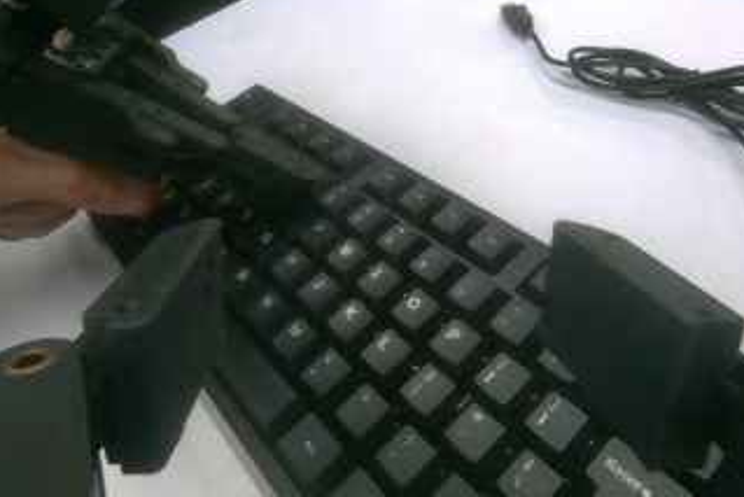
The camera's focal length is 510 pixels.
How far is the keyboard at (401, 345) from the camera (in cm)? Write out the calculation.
True size ≈ 12.7 cm
Endpoints: (253, 457), (539, 243)
Apparent size = √((539 − 253)² + (457 − 243)²) = 357 px
Distance = focal length × true size ÷ apparent size = 510 × 12.7 ÷ 357 = 18.1 cm
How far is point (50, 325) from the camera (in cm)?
23.9
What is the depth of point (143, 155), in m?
0.189
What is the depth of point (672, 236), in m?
0.205
